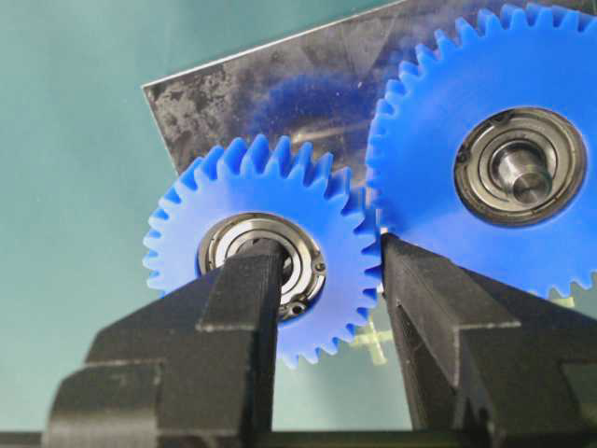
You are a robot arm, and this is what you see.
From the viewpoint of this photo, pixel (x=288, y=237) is 6.6 inches away.
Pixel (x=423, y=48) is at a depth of 6.4 inches.
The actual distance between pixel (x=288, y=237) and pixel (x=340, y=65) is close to 2.6 inches.
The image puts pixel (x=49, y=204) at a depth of 10.3 inches.
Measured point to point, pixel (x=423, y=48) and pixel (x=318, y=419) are 7.5 inches apart.
